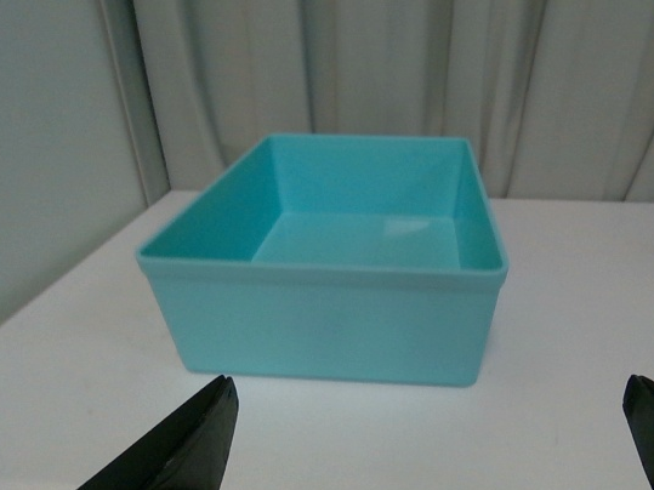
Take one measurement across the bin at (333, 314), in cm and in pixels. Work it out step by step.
True size ≈ 24.8 cm
Edge pixels: (144, 246), (507, 265)
Size in the image = √((507 - 144)² + (265 - 246)²) = 363 px
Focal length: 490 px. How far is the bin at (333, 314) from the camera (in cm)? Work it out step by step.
Distance = focal length × true size / size in the image = 490 × 24.8 / 363 = 33.5 cm
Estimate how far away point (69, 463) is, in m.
0.326
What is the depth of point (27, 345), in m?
0.429
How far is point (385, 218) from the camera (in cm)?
63.2
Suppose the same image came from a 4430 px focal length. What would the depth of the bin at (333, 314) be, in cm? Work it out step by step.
Distance = focal length × true size / size in the image = 4430 × 24.8 / 363 = 302.7 cm
